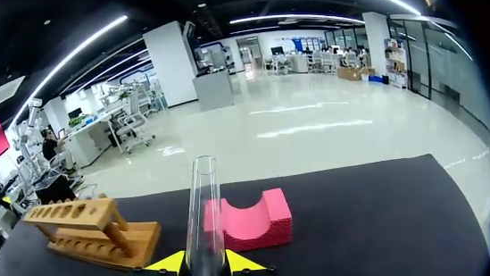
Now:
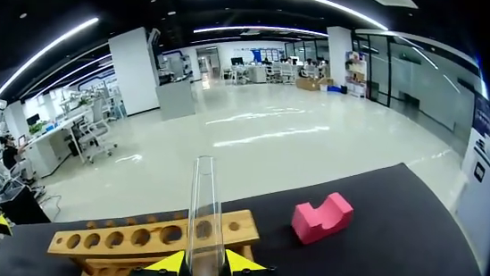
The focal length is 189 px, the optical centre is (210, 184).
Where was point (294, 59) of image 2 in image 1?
[335, 48]
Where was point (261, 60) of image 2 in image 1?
[303, 49]
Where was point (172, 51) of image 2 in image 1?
[212, 43]
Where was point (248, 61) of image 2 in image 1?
[288, 50]
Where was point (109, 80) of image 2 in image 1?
[151, 74]
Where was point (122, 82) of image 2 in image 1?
[161, 75]
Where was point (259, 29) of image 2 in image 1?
[295, 18]
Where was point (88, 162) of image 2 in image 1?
[126, 152]
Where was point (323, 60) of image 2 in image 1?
[363, 48]
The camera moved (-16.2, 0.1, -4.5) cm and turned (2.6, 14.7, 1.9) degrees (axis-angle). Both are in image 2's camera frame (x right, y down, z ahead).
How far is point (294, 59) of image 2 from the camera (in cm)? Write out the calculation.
In image 1: (335, 48)
Lens distortion: too large to triangulate
Estimated depth ≈ 526.2 cm
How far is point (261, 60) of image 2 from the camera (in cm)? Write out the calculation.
In image 1: (303, 49)
Lens distortion: too large to triangulate
Estimated depth ≈ 549.3 cm
